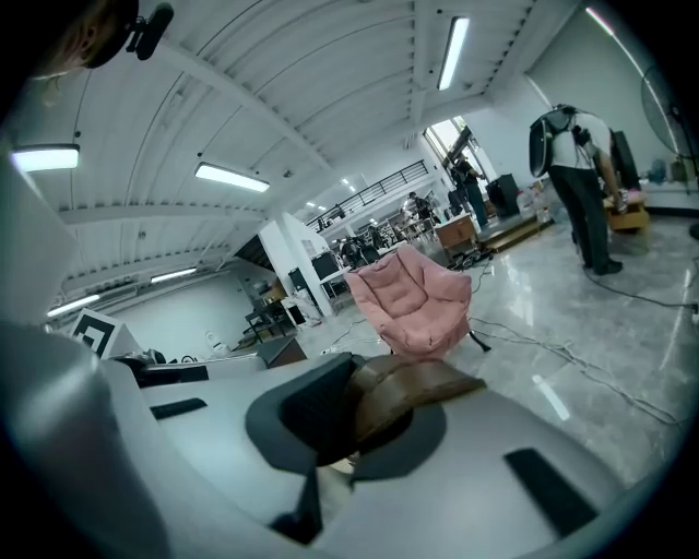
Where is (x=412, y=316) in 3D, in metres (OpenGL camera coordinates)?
(0.419, -0.274, -1.081)

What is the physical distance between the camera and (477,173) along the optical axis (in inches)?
99.86

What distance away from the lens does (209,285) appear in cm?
415.8

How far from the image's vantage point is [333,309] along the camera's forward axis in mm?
3563

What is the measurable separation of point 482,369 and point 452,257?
2.318 metres

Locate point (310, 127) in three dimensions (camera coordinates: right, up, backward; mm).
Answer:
(-560, 2057, -1783)

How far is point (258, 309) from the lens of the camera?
403.5 centimetres

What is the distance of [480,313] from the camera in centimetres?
123.0

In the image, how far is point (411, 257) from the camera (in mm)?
1241

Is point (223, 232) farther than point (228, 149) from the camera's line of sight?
Yes

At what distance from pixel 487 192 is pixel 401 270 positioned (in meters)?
3.619

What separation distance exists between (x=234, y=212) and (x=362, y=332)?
3.161 metres

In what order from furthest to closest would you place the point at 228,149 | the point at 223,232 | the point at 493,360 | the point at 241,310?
the point at 241,310 → the point at 223,232 → the point at 228,149 → the point at 493,360

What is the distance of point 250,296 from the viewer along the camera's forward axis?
4.925 metres

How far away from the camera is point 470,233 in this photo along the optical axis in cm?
232.0

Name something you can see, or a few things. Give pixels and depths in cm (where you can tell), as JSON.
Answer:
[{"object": "pink chair", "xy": [422, 305], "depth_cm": 111.6}, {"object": "brown strap", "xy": [422, 384]}]

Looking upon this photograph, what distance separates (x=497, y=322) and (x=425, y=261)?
30.39 inches

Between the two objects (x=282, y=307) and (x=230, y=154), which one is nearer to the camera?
(x=230, y=154)
